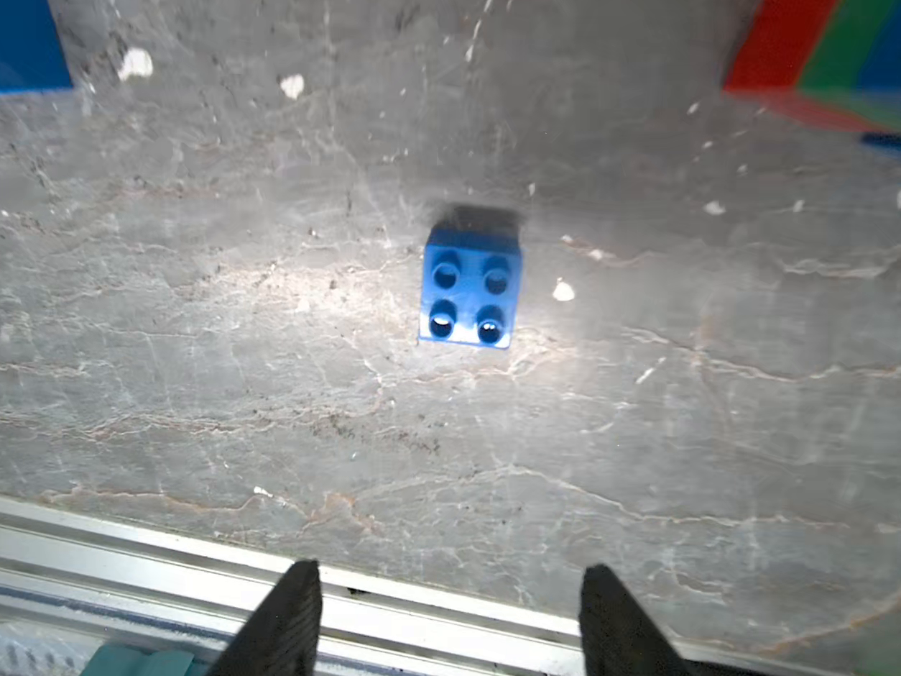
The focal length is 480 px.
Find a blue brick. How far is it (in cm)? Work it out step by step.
Position in the image: (470, 283)
Opposite edges: (423, 283), (518, 294)
Span in pixels = sqrt((518 - 423)^2 + (294 - 283)^2) = 96 px
Physical span: about 3.1 cm
Distance from the camera = focal length * physical span / span in pixels = 480 * 3.1 / 96 = 15.5 cm
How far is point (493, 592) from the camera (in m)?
0.23
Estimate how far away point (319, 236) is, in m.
0.17
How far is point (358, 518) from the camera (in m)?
0.22
